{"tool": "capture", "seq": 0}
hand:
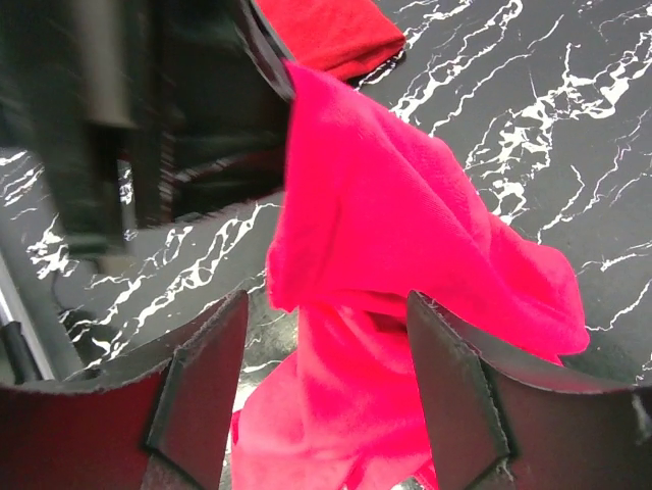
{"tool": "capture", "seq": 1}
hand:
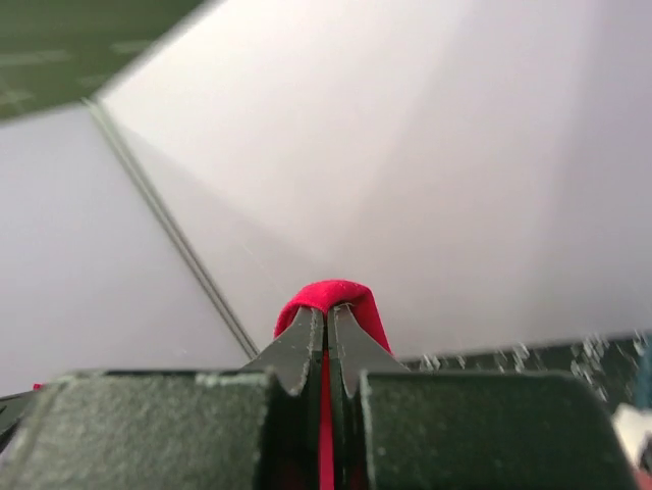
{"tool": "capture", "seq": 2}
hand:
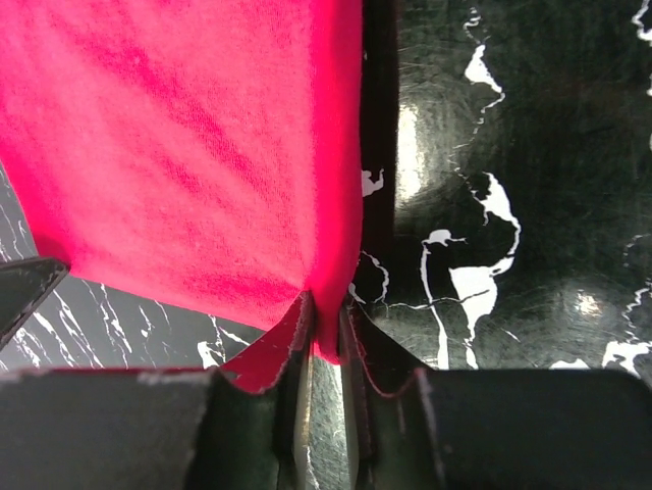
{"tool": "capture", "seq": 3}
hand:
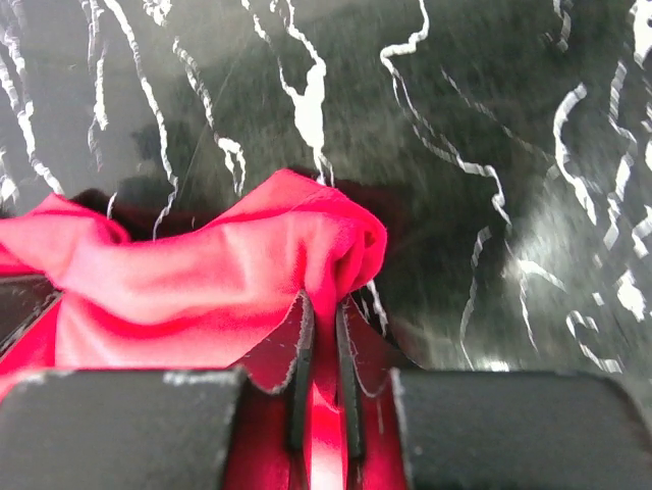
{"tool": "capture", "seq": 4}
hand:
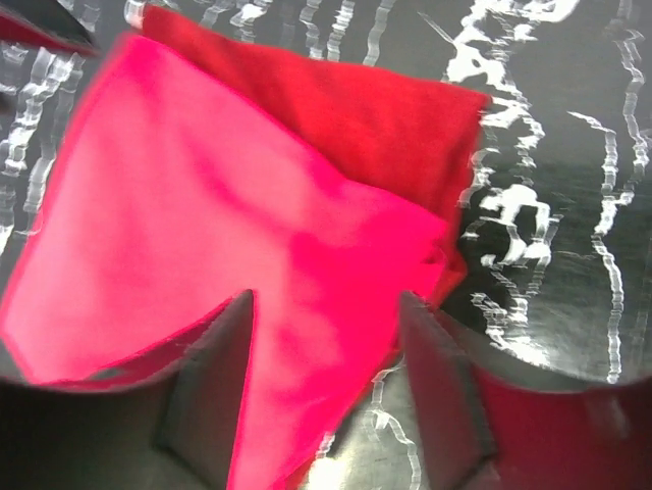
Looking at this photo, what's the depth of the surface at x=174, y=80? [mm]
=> 245
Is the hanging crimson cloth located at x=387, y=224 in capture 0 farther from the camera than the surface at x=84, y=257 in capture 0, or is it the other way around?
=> hanging crimson cloth located at x=387, y=224 in capture 0
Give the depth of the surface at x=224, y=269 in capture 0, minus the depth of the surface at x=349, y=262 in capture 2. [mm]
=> 232
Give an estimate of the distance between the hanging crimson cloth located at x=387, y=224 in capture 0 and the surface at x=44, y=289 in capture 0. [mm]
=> 410
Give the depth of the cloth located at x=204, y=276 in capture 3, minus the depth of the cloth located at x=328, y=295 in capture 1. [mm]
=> 21
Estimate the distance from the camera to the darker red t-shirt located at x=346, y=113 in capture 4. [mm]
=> 221
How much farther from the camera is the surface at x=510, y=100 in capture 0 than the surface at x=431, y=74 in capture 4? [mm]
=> 136
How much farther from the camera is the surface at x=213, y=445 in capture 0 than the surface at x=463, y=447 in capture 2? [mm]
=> 71
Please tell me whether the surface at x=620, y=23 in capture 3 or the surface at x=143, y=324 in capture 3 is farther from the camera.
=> surface at x=143, y=324 in capture 3
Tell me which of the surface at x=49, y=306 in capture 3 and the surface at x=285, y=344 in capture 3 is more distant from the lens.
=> surface at x=49, y=306 in capture 3
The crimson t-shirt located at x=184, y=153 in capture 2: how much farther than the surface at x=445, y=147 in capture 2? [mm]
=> 46
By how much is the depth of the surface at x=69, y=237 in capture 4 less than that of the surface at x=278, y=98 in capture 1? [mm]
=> 560
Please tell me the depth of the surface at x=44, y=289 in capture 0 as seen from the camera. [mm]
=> 405
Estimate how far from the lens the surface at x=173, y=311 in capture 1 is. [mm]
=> 1070
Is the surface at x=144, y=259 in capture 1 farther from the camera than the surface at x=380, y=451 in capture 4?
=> yes
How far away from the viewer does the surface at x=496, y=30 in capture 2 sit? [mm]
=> 92
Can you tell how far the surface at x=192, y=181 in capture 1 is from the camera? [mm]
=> 1007
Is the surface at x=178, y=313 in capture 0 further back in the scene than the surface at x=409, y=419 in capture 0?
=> yes
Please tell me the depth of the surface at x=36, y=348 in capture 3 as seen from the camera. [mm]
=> 187
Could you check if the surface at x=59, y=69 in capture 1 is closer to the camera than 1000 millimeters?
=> no
